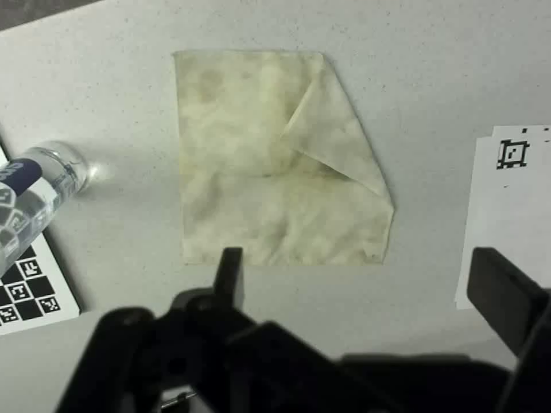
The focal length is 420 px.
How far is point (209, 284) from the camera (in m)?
0.611
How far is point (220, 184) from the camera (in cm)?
54.3
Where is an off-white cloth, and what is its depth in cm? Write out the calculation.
Position in the image: (287, 198)
Edge pixels: (282, 52), (285, 264)
Apparent size = √((285 - 282)² + (264 - 52)²) = 212 px
Physical size ≈ 28.3 cm
Distance from the camera = focal length × physical size / apparent size = 420 × 28.3 / 212 = 56.1 cm
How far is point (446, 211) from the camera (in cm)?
58.4
